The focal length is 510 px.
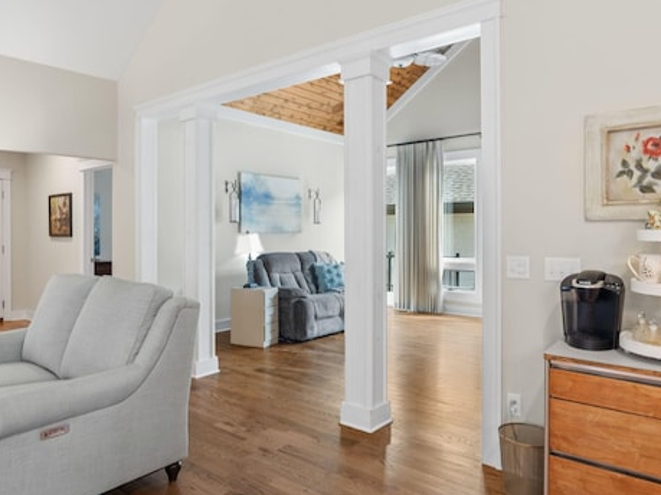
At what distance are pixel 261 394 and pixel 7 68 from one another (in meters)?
3.63

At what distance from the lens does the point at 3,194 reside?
22.6 feet

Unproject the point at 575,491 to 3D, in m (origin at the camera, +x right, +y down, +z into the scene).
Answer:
(0.97, 0.96, 2.04)

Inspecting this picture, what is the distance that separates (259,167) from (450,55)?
3.25 m

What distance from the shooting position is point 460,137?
7.33m

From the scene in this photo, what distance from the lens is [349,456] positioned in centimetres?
284

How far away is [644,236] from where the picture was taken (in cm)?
204

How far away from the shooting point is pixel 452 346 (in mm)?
5486

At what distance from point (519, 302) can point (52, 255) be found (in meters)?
6.49

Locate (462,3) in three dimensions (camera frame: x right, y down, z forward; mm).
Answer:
(721, -1330, 2724)

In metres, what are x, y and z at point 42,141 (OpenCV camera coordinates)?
(-2.68, -0.99, 4.64)

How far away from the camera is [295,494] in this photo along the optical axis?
245 cm

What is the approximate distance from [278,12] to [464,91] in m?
4.27

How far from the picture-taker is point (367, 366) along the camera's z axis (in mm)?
3185

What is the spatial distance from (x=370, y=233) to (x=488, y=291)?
0.82 meters

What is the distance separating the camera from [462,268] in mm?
7687

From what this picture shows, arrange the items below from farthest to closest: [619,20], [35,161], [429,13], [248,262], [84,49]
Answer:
[35,161], [248,262], [84,49], [429,13], [619,20]

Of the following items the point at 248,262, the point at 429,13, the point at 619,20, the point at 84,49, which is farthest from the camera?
the point at 248,262

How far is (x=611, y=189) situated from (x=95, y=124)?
4.62m

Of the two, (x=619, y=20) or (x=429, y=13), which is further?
(x=429, y=13)

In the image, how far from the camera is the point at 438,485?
2537 millimetres

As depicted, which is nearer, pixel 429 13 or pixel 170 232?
pixel 429 13
